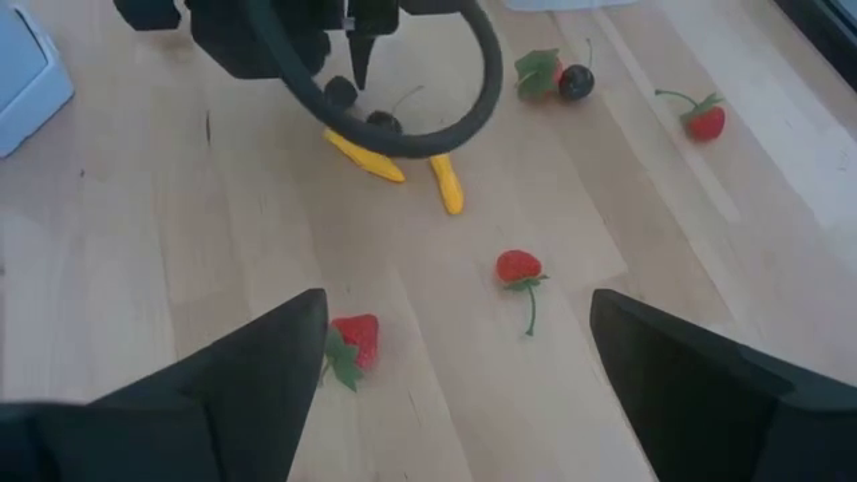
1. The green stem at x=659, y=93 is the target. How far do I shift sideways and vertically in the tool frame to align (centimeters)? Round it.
17 right and 4 up
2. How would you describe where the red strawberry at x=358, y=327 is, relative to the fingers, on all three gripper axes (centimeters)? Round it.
5 left, 8 down and 11 forward
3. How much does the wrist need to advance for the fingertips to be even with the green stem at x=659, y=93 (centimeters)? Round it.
25
